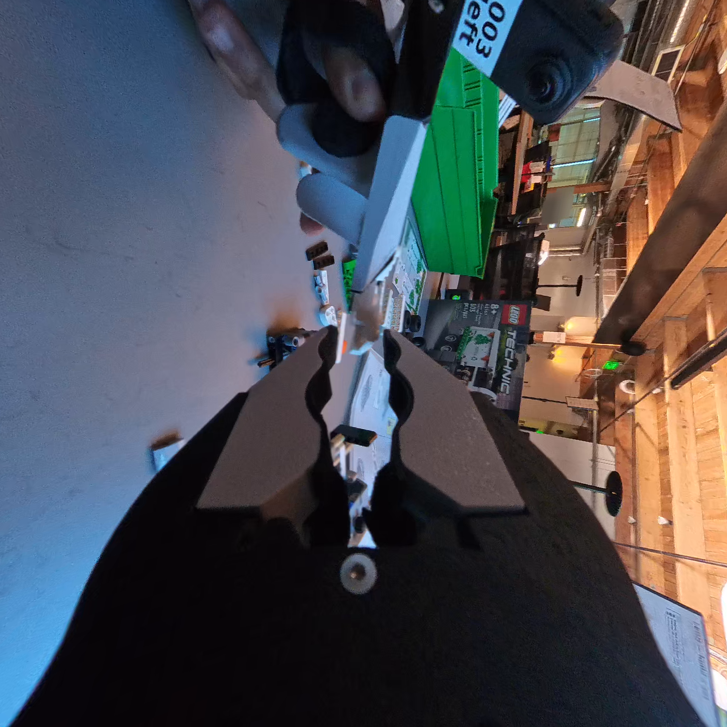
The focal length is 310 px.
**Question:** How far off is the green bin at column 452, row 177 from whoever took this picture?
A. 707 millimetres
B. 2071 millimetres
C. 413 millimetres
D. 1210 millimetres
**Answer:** C.

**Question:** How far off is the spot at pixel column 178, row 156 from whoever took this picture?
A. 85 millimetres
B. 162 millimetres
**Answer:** B.

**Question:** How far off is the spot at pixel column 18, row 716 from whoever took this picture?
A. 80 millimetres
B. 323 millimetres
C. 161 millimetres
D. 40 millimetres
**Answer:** D.

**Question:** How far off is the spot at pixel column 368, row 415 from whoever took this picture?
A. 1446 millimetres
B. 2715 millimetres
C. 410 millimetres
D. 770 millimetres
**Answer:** C.

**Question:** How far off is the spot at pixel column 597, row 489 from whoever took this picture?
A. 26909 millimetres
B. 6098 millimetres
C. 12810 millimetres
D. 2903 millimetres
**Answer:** D.

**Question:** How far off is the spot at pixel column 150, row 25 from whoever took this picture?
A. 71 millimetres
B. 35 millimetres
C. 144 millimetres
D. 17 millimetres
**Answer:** C.

